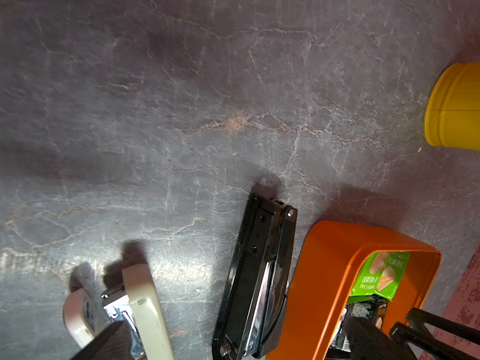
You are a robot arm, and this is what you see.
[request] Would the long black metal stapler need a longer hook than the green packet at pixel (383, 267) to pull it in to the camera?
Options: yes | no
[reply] no
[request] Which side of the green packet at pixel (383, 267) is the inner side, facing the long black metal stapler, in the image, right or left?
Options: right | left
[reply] left
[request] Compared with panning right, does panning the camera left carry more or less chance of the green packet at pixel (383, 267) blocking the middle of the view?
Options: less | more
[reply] less
